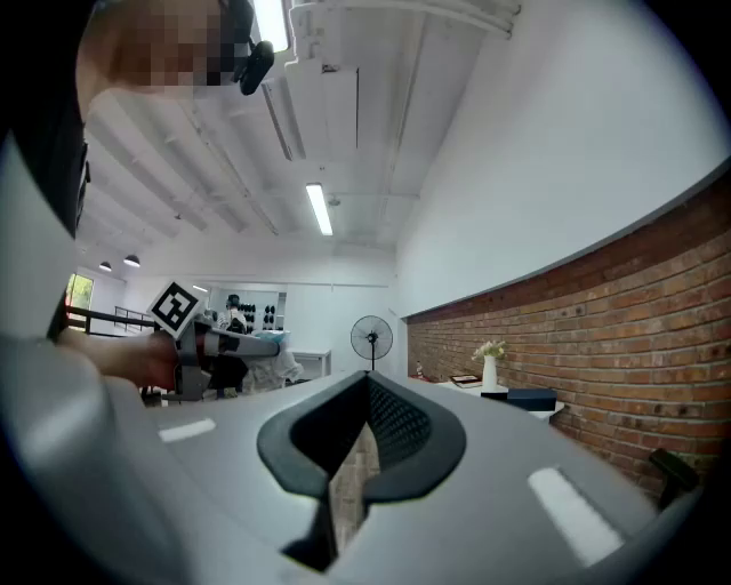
depth from camera for the spot at pixel <271, 349>
about 0.23 m
depth from camera for the spot at pixel <467, 232>
about 1.26 m
depth from camera for the spot at pixel <322, 323>
about 3.59 m
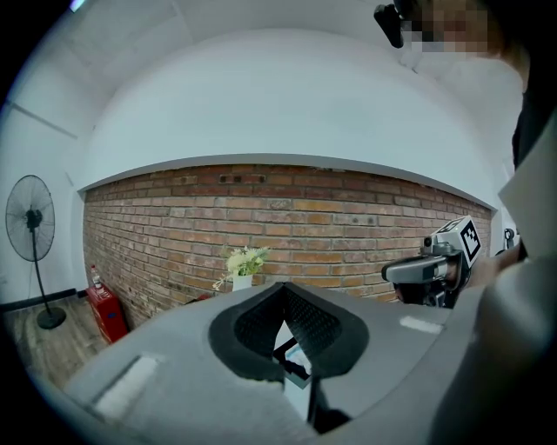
depth from camera for the spot at pixel <162, 215>
about 0.61 m
depth from camera for the spot at pixel <331, 118>
about 0.46 m
depth from camera for the spot at pixel <375, 271>
about 0.56 m
